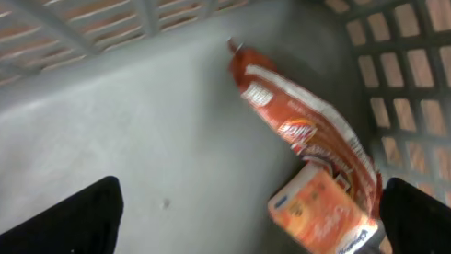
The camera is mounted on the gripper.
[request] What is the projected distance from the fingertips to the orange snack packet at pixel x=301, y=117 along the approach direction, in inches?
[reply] 5 inches.
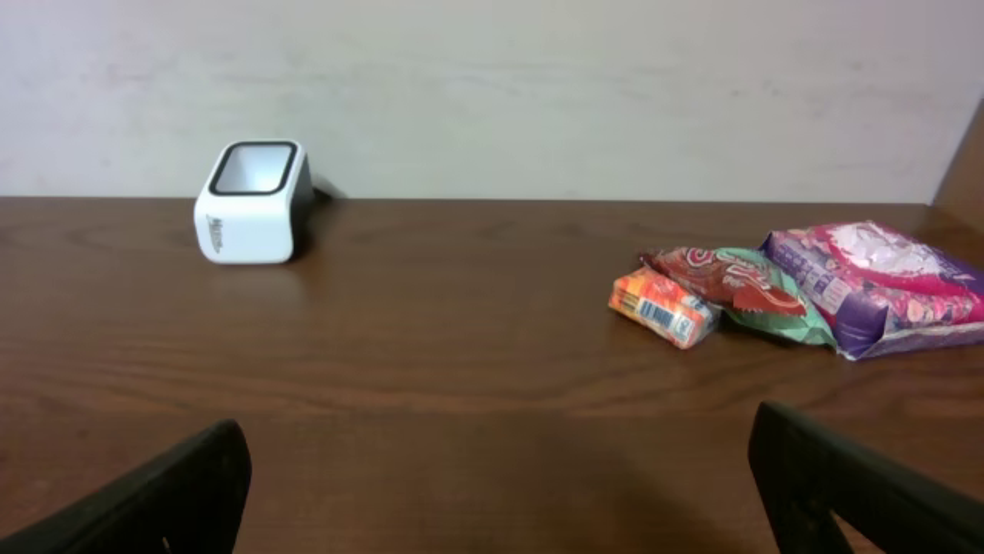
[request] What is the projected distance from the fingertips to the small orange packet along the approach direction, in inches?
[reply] 11 inches.
